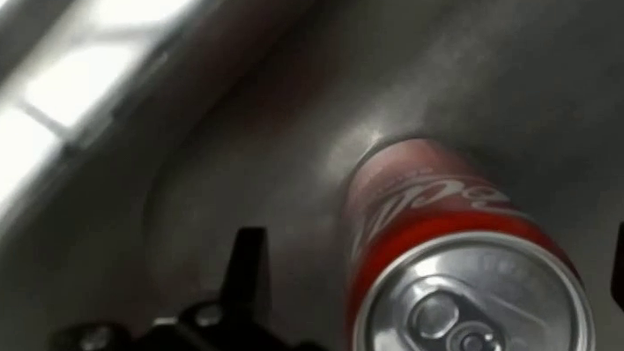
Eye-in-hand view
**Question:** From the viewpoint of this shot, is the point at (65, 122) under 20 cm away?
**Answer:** yes

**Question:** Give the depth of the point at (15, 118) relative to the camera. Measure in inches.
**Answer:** 4.5 in

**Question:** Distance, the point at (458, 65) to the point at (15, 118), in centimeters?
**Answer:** 16.2 cm

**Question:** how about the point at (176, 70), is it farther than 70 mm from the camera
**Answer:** yes

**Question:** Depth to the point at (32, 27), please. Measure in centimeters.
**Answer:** 10.7 cm

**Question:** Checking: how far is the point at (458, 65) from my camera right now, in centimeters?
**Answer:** 23.4 cm

